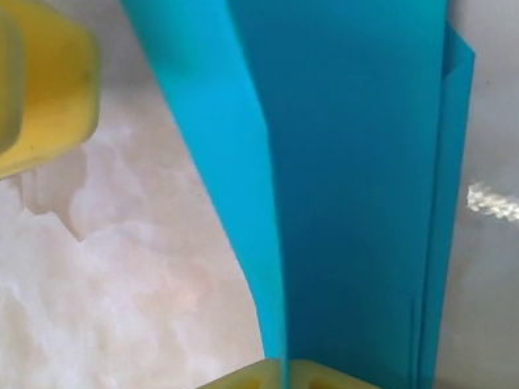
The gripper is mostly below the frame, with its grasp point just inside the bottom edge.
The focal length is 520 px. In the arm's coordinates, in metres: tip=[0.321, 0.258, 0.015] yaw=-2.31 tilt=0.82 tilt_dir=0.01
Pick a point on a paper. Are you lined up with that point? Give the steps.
Paper: at (351, 133)
Where the gripper would land if it went straight down: (304, 380)
Error right in the image ~ 0.013 m
Error up in the image ~ 0.045 m
Image right, in the arm's axes = (cos(yaw), sin(yaw)) = (cos(-2.31), sin(-2.31)) = (-0.674, -0.739)
Image up, in the arm's axes = (-sin(yaw), cos(yaw)) = (0.739, -0.674)
Move = error right * image right + error up * image up = 0.013 * (-0.674, -0.739) + 0.045 * (0.739, -0.674) = (0.024, -0.040) m
Target = tip + move = (0.321, 0.258) + (0.024, -0.040) = (0.345, 0.218) m
Distance to move = sqrt(0.024**2 + (-0.040)**2) = 0.047 m
Lined up (within 0.02 m)? 0.047 >= 0.02, so no
